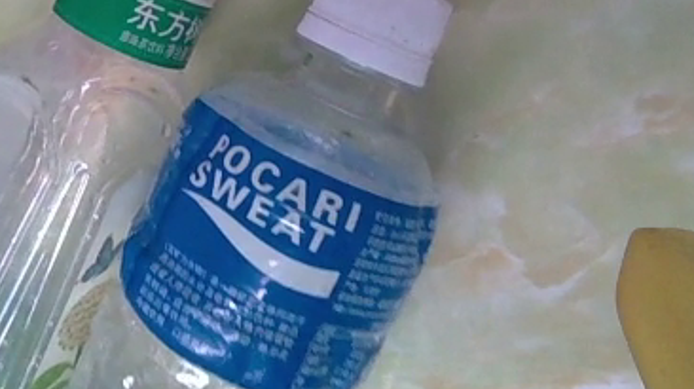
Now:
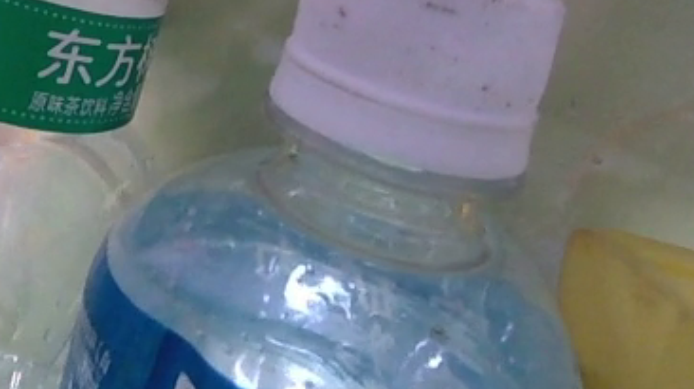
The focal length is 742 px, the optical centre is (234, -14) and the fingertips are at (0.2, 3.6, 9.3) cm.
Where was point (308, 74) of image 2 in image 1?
[317, 18]
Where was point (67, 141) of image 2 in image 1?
[141, 66]
